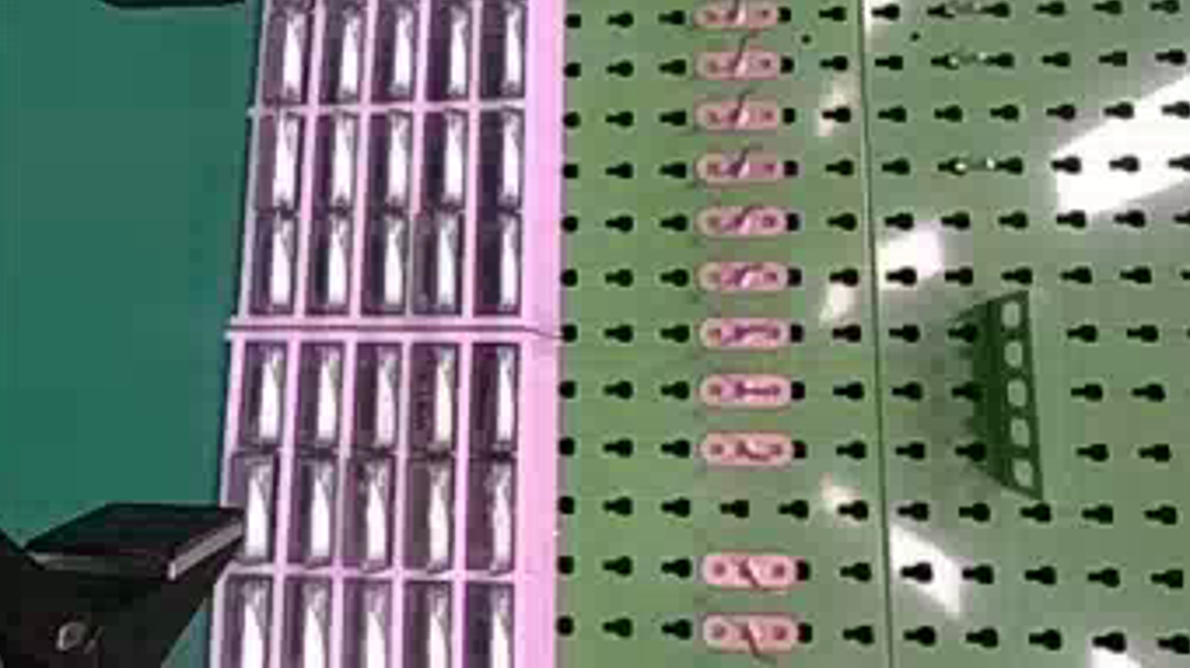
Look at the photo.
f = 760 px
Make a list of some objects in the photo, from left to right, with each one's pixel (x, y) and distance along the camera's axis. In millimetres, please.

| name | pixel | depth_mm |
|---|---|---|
| pink pegboard hook | [719, 389] | 654 |
| pink pegboard hook | [719, 449] | 647 |
| pink pegboard hook | [719, 334] | 664 |
| pink pegboard hook | [719, 222] | 682 |
| pink pegboard hook | [719, 278] | 672 |
| pink pegboard hook | [743, 61] | 704 |
| pink pegboard hook | [747, 113] | 695 |
| pink pegboard hook | [747, 166] | 689 |
| pink pegboard hook | [757, 571] | 628 |
| green pegboard holder | [1009, 372] | 604 |

